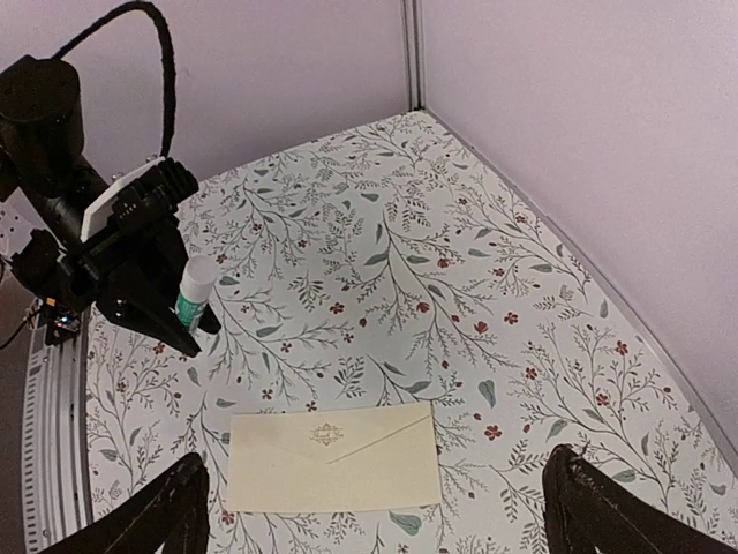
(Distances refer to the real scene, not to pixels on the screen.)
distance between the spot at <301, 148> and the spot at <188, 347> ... 56 cm
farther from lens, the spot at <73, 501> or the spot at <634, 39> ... the spot at <73, 501>
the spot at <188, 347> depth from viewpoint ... 24 cm
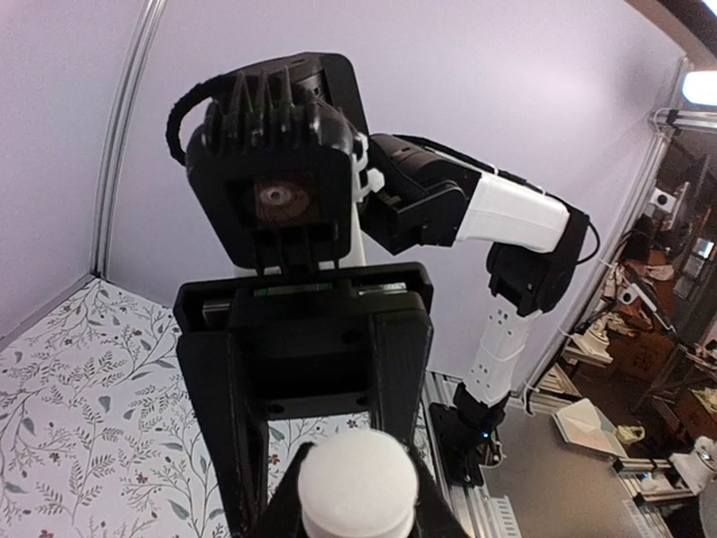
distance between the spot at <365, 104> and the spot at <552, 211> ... 39 cm
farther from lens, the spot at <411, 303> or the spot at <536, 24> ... the spot at <536, 24>
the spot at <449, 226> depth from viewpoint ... 24 cm
